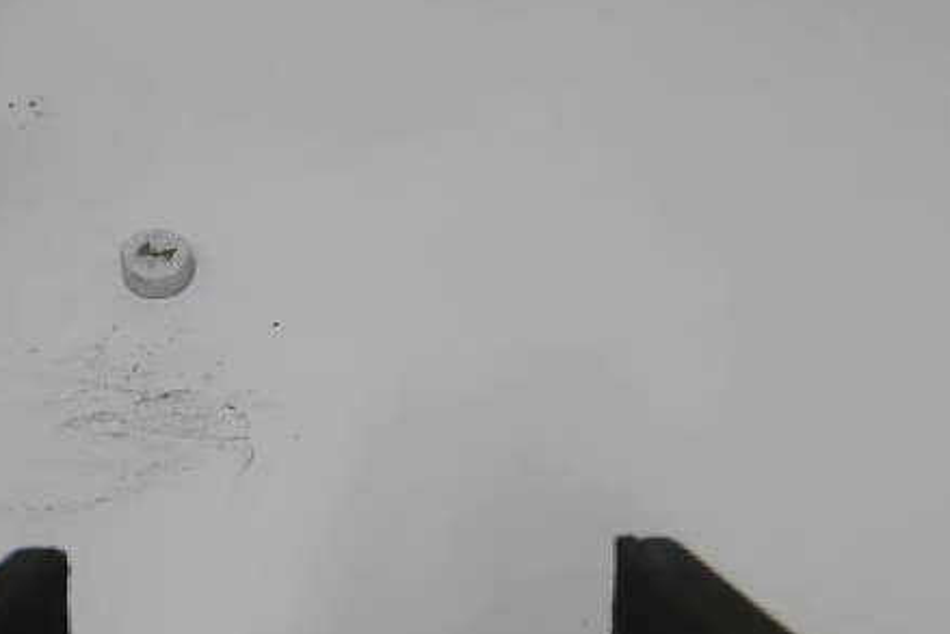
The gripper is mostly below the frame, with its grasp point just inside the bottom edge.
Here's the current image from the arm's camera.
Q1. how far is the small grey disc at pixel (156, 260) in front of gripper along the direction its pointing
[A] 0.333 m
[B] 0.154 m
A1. A

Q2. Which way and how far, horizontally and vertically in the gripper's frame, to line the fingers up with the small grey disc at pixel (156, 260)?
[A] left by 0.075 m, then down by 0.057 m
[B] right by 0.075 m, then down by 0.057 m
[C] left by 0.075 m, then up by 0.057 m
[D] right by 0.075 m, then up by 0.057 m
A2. A

